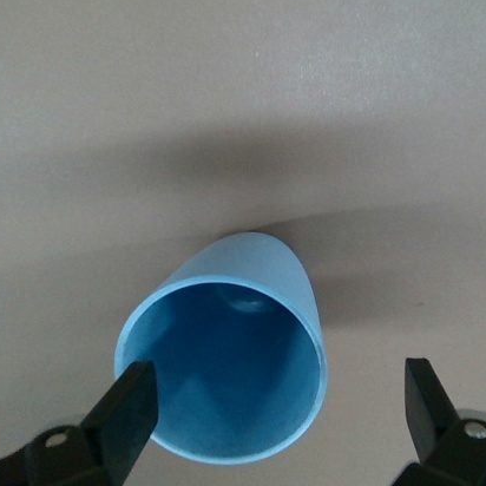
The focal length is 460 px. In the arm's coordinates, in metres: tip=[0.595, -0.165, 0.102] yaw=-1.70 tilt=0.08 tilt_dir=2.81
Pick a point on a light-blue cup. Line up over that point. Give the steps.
Light-blue cup: at (228, 332)
Where the gripper would land: (293, 271)
Error right in the image ≈ -0.037 m
Error up in the image ≈ -0.029 m
Image right, in the arm's axes = (cos(yaw), sin(yaw)) = (cos(-1.70), sin(-1.70)) = (-0.129, -0.992)
Image up, in the arm's axes = (-sin(yaw), cos(yaw)) = (0.992, -0.129)
Move = error right × image right + error up × image up = -0.037 × (-0.129, -0.992) + (-0.029) × (0.992, -0.129) = (-0.024, 0.040) m
Goal = tip + move = (0.595, -0.165) + (-0.024, 0.040) = (0.571, -0.125) m
Distance to move = √((-0.024)² + 0.040²) = 0.047 m
Lined up already (within 0.02 m)? 0.047 ≥ 0.02, so no
